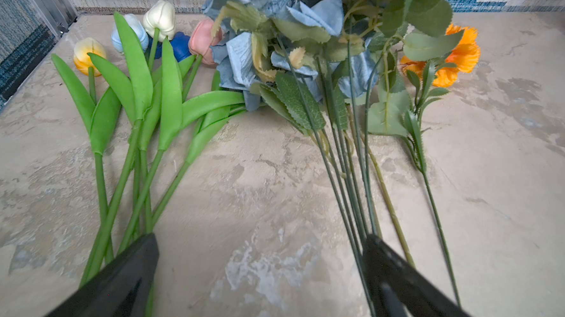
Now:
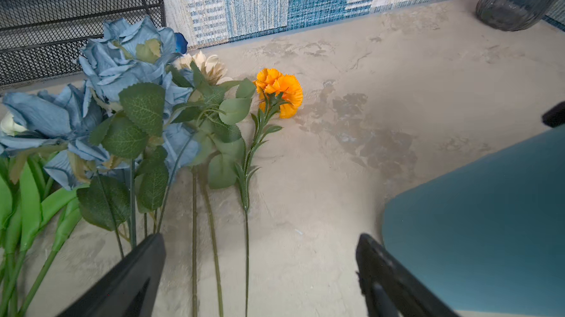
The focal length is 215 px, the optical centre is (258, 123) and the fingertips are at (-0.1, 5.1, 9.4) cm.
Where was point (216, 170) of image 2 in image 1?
[377, 119]
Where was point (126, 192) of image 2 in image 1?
[313, 100]
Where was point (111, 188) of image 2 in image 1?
[300, 88]
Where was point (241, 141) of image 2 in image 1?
[405, 95]
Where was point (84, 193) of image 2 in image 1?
[271, 84]
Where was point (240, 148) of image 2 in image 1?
[404, 102]
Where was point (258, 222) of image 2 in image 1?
[439, 190]
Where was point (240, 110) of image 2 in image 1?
[430, 47]
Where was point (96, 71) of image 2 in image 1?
out of view
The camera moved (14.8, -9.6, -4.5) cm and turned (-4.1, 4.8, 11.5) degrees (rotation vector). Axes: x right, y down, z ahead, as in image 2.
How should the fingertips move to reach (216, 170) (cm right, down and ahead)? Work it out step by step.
Match in image 1: (377, 119)
Lens distortion: small
With the camera's turn undone = (377, 119) rotated by (4.1, -4.8, -11.5) degrees = (351, 83)
Shift in x = 351 - 216 = 135 px
Pixels from centre = 351 - 258 = 93 px
Depth = (focal length * move right - pixels from centre * move ahead) / shift = (215 * 14.8 - 93 * (-4.5)) / 135 = (3182 - (-418.5)) / 135 = 3600.5 / 135 = 26.7 cm
Right of the camera ≈ -5.2 cm
Down from the camera ≈ 5.5 cm
From the fingertips = (right, down, depth) - fingertips = (-5.2, 5.5, 26.7) - (-0.1, 5.1, 9.4) = (-5.1, 0.4, 17.3) cm
Is that point where the fingertips would close? no
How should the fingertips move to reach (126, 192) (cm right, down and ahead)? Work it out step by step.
Match in image 1: (313, 100)
Lens distortion: small
With the camera's turn undone = (313, 100) rotated by (4.1, -4.8, -11.5) degrees = (288, 76)
Shift in x = 288 - 126 = 162 px
Pixels from centre = 288 - 258 = 30 px
Depth = (focal length * move right - pixels from centre * move ahead) / shift = (215 * 14.8 - 30 * (-4.5)) / 162 = (3182 - (-135)) / 162 = 3317 / 162 = 20.5 cm
Right of the camera ≈ -12.5 cm
Down from the camera ≈ 6.2 cm
From the fingertips = (right, down, depth) - fingertips = (-12.5, 6.2, 20.5) - (-0.1, 5.1, 9.4) = (-12.4, 1.1, 11.1) cm
Is that point where the fingertips would close? no
